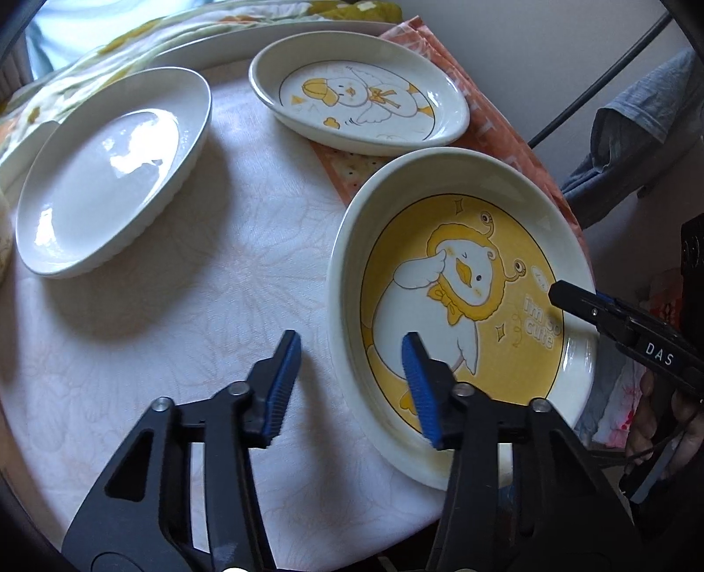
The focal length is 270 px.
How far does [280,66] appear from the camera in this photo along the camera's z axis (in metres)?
0.176

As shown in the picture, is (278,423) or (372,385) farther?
(372,385)

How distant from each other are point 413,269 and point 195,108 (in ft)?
0.618

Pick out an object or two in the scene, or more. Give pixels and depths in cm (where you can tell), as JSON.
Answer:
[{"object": "duck plate", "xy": [361, 97], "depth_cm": 19.7}, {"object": "round table", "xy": [176, 343], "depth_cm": 11.3}, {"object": "yellow duck bowl", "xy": [462, 282], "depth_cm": 15.2}, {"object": "plain white plate", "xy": [110, 172]}]

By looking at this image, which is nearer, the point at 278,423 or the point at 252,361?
the point at 278,423

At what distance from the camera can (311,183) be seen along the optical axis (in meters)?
0.159

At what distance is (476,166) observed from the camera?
0.155m

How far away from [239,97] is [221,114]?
24 millimetres

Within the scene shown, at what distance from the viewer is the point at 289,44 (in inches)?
6.73

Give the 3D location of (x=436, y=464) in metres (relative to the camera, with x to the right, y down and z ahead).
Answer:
(0.038, 0.089, 0.095)

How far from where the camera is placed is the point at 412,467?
0.295 ft

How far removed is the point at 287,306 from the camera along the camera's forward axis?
0.434ft

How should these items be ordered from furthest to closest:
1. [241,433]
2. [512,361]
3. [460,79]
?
[460,79]
[512,361]
[241,433]

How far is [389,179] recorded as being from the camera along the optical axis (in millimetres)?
131

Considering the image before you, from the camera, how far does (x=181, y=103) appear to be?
152mm

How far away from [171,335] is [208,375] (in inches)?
1.14

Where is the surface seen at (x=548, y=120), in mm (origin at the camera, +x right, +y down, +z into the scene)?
(501, -377, 475)

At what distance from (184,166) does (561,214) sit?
0.250m
